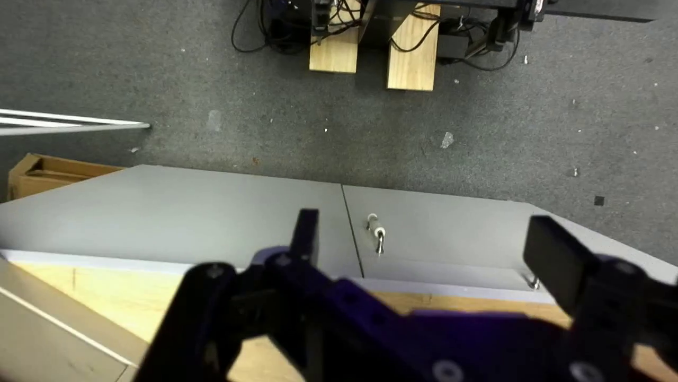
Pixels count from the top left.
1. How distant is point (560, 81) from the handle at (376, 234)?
Around 0.970 m.
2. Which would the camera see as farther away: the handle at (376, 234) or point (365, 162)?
Point (365, 162).
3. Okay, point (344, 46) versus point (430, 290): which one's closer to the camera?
Point (430, 290).
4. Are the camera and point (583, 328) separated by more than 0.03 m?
Yes.
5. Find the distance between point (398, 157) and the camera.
Around 1.257 m.
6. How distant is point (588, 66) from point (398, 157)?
Around 0.664 m.
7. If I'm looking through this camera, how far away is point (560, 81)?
Around 1.237 m.
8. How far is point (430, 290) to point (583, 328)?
Around 0.363 m.
